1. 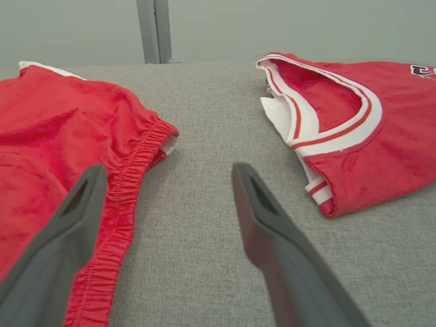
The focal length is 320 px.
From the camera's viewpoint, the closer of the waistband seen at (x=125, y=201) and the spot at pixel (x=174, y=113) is the waistband seen at (x=125, y=201).
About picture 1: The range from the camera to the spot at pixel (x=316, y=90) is 12.2 in.
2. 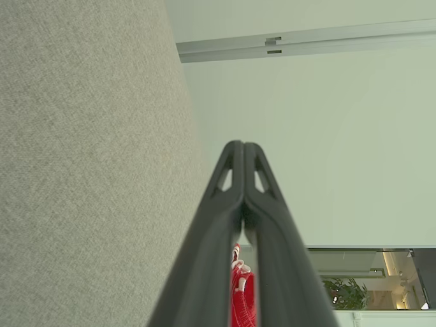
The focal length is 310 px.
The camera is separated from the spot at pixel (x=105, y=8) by 8.5 in.
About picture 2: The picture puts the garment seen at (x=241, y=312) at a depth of 20.2 in.
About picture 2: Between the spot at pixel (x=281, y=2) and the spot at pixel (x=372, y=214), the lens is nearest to the spot at pixel (x=281, y=2).
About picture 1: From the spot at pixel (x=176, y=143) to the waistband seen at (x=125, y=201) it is 3.0 in.
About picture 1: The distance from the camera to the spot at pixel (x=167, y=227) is 8.3 in.
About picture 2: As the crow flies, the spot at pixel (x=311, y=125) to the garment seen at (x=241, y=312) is 21.2 in.
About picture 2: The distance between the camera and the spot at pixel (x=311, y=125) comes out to 34.0 in.
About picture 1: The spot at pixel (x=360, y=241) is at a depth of 8.4 in.
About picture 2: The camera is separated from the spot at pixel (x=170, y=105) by 13.4 in.
